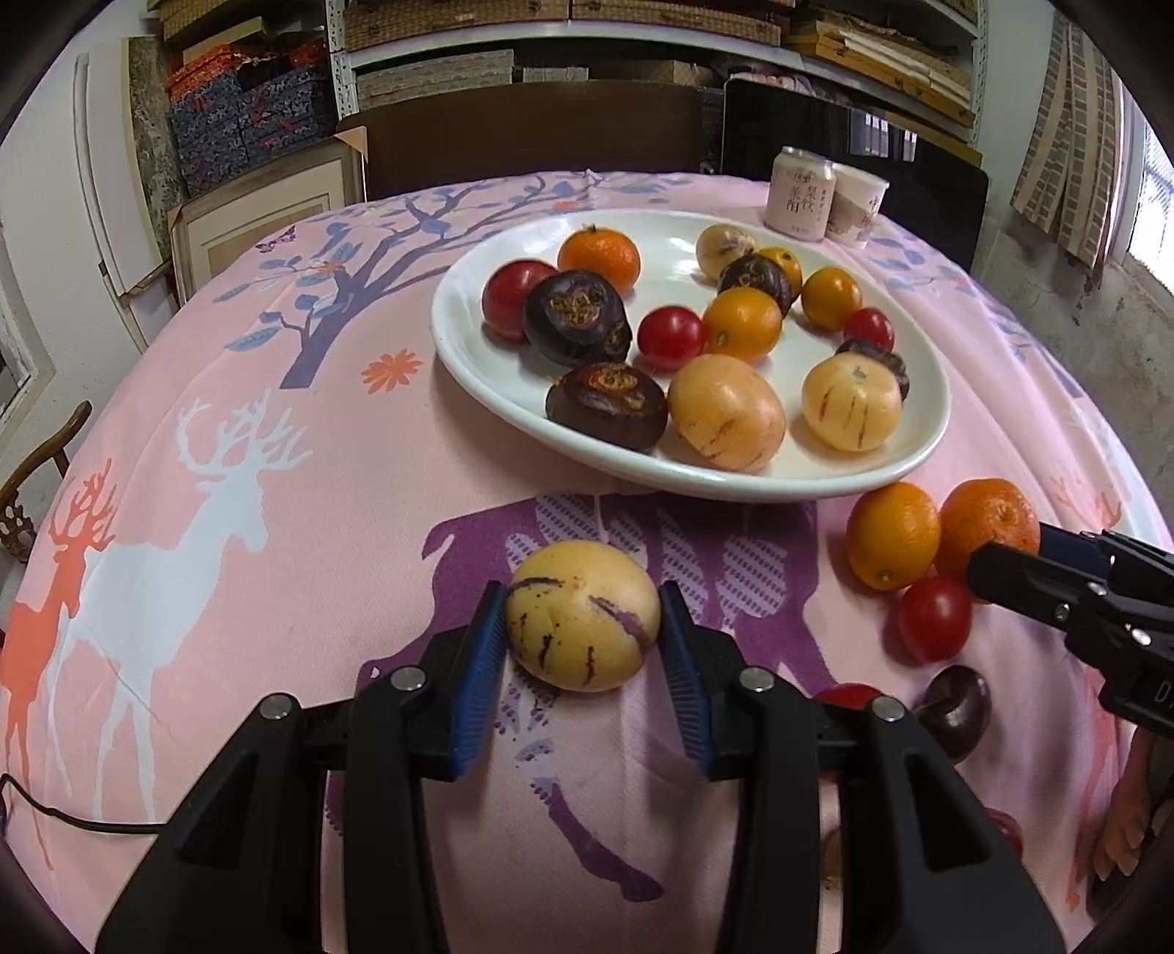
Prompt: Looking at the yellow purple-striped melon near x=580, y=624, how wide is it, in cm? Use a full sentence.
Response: Edge to edge, the yellow purple-striped melon near x=580, y=624 spans 3.8 centimetres.

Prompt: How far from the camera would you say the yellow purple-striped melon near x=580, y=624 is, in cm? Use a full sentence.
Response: From the lens, the yellow purple-striped melon near x=580, y=624 is about 9.9 centimetres away.

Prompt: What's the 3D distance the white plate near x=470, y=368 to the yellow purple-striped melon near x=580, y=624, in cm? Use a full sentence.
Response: The actual distance between the white plate near x=470, y=368 and the yellow purple-striped melon near x=580, y=624 is close to 10.1 centimetres.

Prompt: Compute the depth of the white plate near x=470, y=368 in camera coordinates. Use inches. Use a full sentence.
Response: The white plate near x=470, y=368 appears at a camera distance of 6.1 inches.

